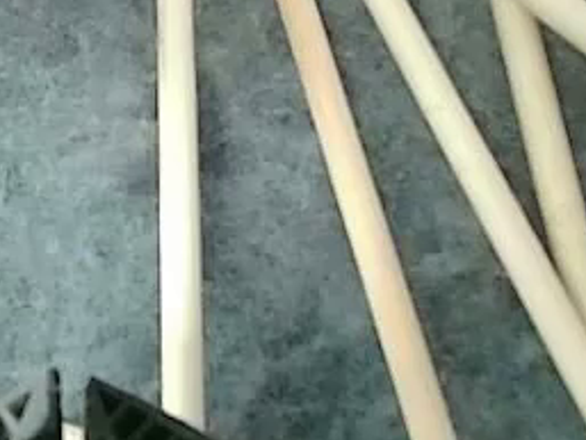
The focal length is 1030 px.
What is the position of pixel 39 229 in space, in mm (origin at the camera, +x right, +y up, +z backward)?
(-38, -1, -151)

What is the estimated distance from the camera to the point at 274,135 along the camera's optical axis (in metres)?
0.15

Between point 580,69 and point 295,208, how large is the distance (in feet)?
0.14

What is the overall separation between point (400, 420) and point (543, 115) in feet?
0.15

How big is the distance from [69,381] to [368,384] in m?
0.04

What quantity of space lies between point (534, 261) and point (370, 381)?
1.08 inches

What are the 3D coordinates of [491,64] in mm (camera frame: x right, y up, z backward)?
(28, 22, -152)

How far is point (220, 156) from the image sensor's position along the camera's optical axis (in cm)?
15.1

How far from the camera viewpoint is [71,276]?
15.0 centimetres

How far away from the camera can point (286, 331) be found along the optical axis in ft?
0.48

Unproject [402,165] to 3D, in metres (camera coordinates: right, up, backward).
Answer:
(0.015, 0.008, -0.148)

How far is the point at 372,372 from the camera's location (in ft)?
0.48

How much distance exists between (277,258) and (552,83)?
0.04m

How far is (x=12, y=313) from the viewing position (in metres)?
0.15

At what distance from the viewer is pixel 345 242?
0.15 meters

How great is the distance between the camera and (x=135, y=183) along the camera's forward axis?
152mm

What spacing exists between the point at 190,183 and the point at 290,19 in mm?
28

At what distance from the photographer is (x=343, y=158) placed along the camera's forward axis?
14.5cm
